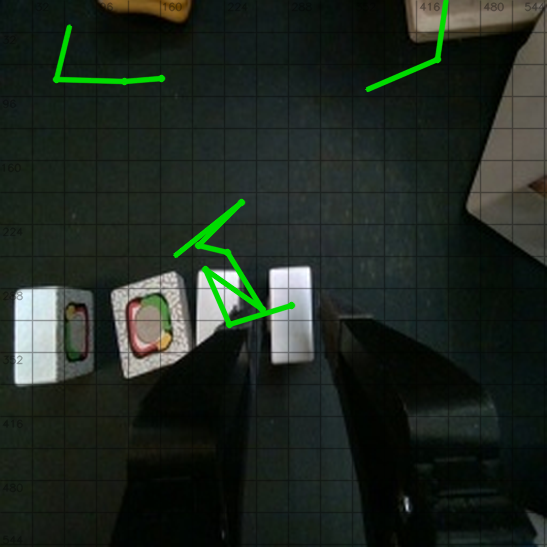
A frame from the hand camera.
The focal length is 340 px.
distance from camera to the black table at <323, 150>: 22 cm.
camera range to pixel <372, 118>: 22 cm.
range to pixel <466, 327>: 21 cm.
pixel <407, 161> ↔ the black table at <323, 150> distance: 6 cm.
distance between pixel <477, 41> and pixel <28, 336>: 31 cm.
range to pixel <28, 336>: 17 cm.
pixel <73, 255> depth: 21 cm.
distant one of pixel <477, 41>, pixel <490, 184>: Pixel <477, 41>.
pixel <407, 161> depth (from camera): 22 cm.
